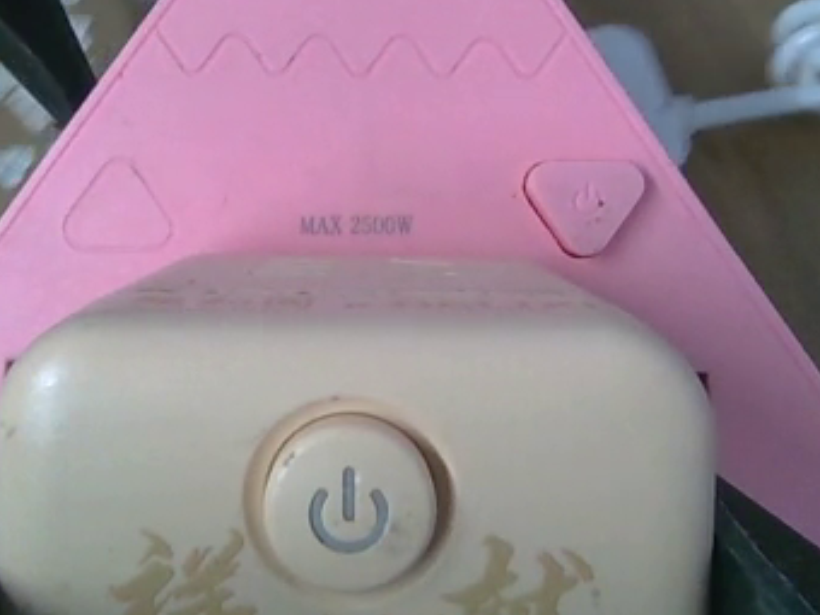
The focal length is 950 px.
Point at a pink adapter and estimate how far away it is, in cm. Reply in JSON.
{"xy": [358, 75], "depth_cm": 13.3}
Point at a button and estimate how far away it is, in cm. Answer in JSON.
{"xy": [348, 488], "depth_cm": 7.0}
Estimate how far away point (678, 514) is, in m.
0.07
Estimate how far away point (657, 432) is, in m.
0.07
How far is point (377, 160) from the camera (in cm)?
13.3
